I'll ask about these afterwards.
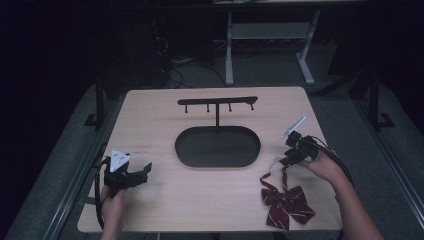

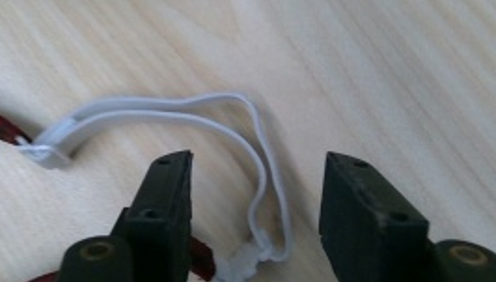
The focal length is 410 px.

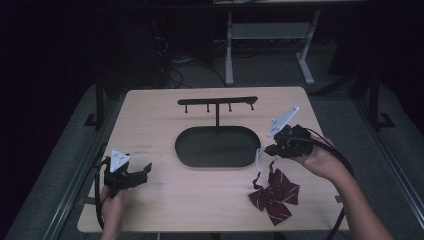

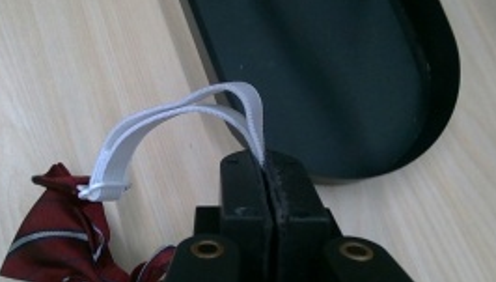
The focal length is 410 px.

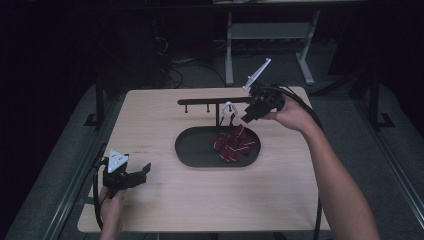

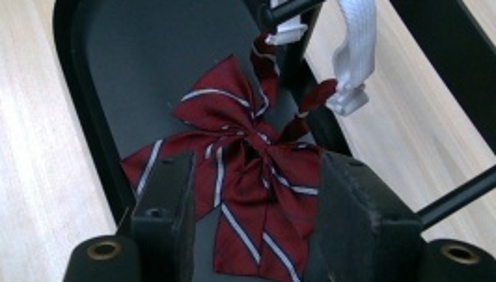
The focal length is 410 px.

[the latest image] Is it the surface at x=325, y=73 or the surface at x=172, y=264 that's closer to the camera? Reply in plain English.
That's the surface at x=172, y=264.
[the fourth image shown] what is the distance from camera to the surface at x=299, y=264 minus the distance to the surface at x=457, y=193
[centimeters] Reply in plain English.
Roughly -20.5 cm.
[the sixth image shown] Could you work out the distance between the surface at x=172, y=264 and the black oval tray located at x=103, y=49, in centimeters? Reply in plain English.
It's about 26.9 cm.
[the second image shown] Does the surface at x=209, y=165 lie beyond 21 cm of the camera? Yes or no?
No
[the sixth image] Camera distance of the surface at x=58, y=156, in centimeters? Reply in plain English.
Roughly 28.5 cm.
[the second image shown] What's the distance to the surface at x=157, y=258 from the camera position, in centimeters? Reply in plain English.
About 6.9 cm.
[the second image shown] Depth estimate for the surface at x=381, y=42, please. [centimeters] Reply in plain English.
Around 13.3 cm.
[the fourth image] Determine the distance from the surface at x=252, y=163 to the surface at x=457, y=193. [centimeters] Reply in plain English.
Roughly 22.7 cm in a straight line.
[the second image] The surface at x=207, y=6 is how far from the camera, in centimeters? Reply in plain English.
13.2 cm.
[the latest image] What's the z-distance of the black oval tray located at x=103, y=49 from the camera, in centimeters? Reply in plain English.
The camera is 30.5 cm from the black oval tray located at x=103, y=49.
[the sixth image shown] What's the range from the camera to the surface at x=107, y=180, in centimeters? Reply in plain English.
It's about 27.5 cm away.
